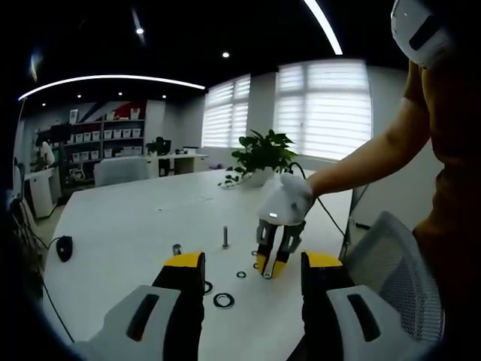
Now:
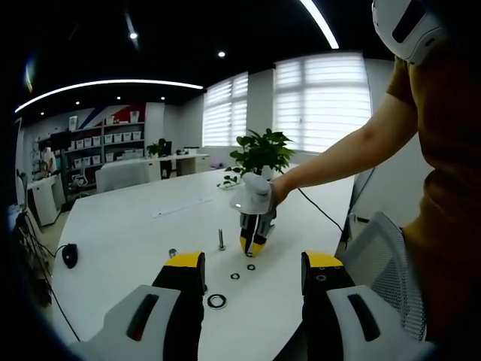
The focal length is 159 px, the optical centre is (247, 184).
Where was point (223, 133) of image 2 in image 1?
[223, 134]
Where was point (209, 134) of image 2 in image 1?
[209, 134]
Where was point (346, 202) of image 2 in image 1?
[348, 206]
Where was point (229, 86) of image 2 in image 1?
[231, 88]
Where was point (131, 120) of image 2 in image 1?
[131, 117]
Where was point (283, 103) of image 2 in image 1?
[285, 106]
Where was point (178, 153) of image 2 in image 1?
[177, 152]
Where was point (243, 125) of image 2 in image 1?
[243, 127]
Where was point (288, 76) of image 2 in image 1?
[291, 80]
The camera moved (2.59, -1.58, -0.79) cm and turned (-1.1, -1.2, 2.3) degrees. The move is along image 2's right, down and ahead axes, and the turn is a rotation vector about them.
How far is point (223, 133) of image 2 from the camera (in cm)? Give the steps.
In image 1: (223, 134)
Lens distortion: small
Without the rotation = (223, 134) rotated by (1.1, 1.2, -2.3) degrees = (224, 132)
Parallax in x = 224 - 223 = 1 px, too small to triangulate
Estimated depth ≈ 369.8 cm
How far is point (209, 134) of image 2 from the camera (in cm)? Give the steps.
In image 1: (209, 134)
Lens distortion: small
Without the rotation = (209, 134) rotated by (1.1, 1.2, -2.3) degrees = (210, 132)
Parallax in y = 132 - 134 = -2 px, too small to triangulate
Estimated depth ≈ 407.0 cm
